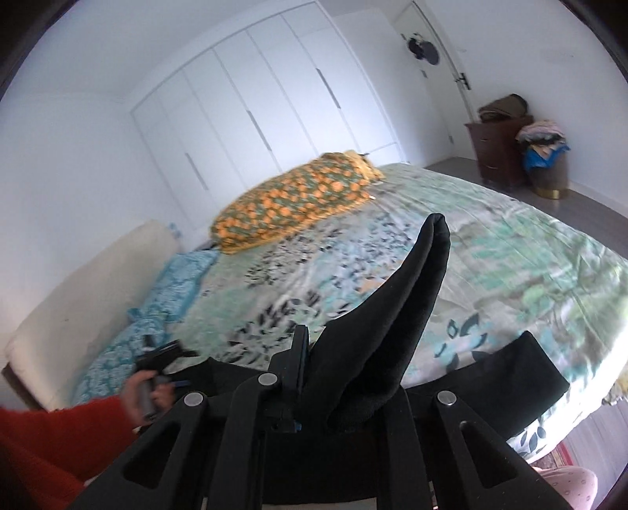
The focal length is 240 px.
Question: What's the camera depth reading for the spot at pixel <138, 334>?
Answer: 0.88 metres

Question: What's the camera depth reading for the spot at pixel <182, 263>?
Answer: 1.48 metres

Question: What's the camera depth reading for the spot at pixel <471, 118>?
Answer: 1.88 metres

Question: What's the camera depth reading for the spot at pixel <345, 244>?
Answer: 0.85 metres

